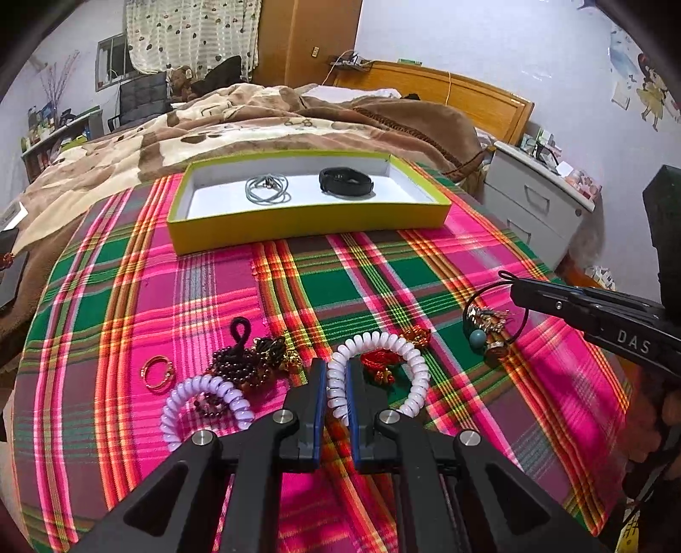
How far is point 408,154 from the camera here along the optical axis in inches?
25.68

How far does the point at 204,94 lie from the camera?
1.428m

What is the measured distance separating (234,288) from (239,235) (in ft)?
0.170

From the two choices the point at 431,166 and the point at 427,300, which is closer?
the point at 427,300

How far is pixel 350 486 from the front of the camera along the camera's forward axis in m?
0.103

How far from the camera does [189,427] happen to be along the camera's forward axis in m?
0.110

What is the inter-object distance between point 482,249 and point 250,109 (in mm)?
1017

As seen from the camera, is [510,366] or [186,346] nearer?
[186,346]

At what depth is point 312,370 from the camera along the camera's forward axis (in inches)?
4.27

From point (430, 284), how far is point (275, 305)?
0.411 ft

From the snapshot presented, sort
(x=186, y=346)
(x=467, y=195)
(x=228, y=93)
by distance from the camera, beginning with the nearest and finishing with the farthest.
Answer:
(x=186, y=346), (x=467, y=195), (x=228, y=93)

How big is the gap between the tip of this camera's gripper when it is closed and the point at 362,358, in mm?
14

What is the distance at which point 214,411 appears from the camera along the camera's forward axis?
115 millimetres

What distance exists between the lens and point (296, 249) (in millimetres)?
215

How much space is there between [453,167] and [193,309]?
807mm

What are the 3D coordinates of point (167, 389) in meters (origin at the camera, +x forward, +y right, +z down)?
(0.121, -0.098, 0.053)

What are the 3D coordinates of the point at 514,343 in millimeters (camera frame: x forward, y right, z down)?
(177, 145, 38)

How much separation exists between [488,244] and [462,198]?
0.125 meters

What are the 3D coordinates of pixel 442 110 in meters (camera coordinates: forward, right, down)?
(0.695, 0.370, -0.661)

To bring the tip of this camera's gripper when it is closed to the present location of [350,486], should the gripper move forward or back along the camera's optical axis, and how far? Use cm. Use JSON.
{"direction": "back", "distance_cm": 2.7}

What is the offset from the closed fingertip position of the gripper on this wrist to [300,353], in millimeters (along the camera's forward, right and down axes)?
(21, -22, -1)

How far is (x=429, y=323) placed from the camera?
180mm

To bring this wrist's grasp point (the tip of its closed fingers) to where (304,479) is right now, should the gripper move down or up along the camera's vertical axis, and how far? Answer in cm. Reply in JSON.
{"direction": "down", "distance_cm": 5.3}

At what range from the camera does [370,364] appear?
13.8cm

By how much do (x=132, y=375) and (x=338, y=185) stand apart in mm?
267

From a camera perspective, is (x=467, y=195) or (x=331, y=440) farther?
(x=467, y=195)

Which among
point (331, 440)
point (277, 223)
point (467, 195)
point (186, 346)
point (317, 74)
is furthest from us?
point (317, 74)
